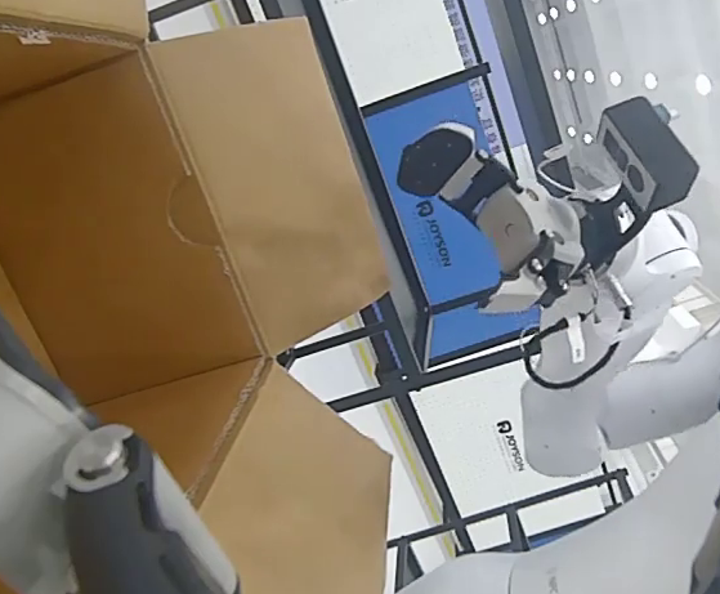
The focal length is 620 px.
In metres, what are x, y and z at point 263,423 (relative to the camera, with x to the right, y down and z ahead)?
(-0.059, 0.078, 0.400)

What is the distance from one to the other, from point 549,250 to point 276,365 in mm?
209

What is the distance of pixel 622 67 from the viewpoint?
676.3 cm

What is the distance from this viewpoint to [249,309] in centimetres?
46.1

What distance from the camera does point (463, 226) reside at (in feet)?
10.531

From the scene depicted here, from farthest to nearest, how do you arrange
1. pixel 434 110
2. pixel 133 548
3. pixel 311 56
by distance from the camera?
1. pixel 434 110
2. pixel 311 56
3. pixel 133 548

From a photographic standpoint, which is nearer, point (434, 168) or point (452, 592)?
point (434, 168)

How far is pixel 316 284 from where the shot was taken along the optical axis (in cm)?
49.2

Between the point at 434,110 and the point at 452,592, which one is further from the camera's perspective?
the point at 434,110

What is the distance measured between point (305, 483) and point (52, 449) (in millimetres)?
302

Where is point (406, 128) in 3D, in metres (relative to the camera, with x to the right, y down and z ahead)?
(0.229, -0.845, 3.077)

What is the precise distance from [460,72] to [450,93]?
0.112 metres

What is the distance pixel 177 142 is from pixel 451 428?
3176 millimetres

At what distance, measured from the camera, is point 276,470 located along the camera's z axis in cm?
37.4

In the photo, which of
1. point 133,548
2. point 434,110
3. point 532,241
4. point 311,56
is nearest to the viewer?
point 133,548

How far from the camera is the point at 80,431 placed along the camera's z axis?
10.3cm

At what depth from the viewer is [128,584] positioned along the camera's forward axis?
0.080 meters

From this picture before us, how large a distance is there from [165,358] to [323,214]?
0.157 m

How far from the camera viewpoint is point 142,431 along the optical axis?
408mm

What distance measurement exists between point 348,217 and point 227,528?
0.268 metres

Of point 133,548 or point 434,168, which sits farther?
point 434,168

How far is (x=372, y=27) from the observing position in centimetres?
293.7

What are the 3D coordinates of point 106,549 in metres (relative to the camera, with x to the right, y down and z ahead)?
(-0.032, 0.032, 0.084)
